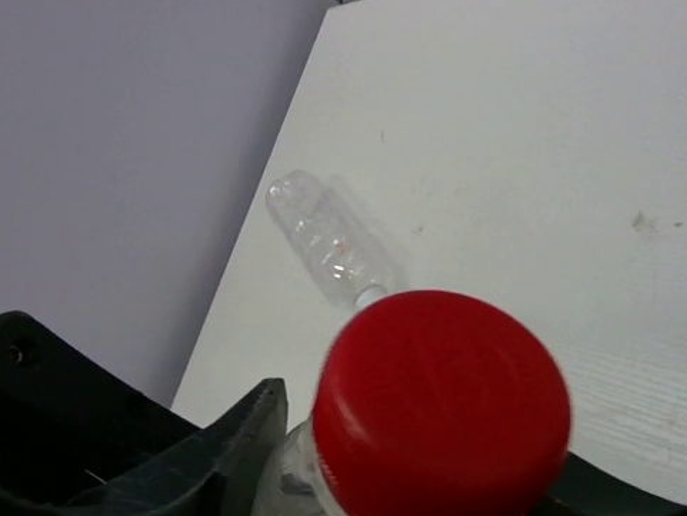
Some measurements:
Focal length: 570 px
From fingertips to the red cap at column 440, row 418, what's the distance? Round it.
3 inches

